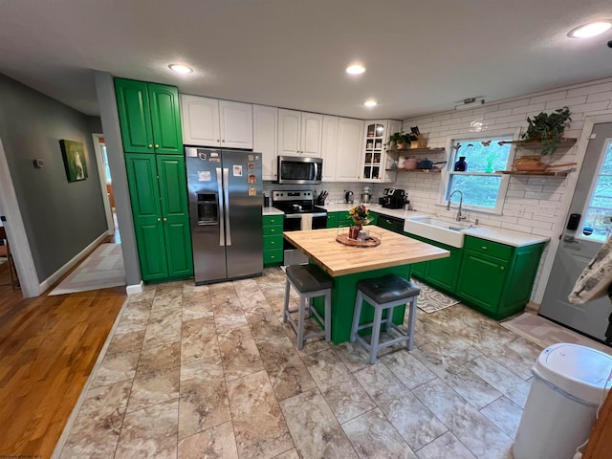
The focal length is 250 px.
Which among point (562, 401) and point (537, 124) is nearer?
point (562, 401)

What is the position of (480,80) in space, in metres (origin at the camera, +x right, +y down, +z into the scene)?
(1.66, -1.42, 2.37)

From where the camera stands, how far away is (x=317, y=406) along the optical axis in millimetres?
1654

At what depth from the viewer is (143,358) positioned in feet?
6.66

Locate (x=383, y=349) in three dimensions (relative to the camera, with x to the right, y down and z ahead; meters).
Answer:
(0.69, 1.07, 2.22)

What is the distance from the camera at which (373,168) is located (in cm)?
437

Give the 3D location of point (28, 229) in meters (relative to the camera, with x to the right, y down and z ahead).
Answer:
(-3.13, -0.01, 2.80)

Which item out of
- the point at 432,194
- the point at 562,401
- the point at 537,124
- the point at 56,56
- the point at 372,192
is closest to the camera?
the point at 562,401

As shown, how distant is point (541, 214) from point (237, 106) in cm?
384

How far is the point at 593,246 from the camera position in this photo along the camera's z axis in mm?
2355

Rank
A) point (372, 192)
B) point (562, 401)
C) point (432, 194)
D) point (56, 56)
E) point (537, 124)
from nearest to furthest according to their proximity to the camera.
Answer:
point (562, 401) → point (56, 56) → point (537, 124) → point (432, 194) → point (372, 192)

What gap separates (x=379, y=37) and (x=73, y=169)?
473cm

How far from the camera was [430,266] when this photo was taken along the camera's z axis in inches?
129

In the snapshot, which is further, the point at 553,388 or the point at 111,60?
the point at 111,60

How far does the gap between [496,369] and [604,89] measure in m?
2.65

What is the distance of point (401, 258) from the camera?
1902mm

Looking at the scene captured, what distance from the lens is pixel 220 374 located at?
1.90 m

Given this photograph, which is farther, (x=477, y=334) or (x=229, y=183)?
(x=229, y=183)

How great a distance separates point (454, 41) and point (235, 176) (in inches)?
97.2

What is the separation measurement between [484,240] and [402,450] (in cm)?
217

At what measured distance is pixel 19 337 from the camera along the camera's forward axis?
7.32ft

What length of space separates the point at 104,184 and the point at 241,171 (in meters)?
3.96

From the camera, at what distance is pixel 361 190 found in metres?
4.89
